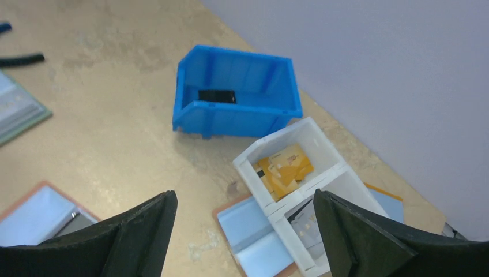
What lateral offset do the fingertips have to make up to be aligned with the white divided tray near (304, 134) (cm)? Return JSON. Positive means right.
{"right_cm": 12.0}
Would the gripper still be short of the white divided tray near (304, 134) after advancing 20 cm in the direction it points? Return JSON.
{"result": true}
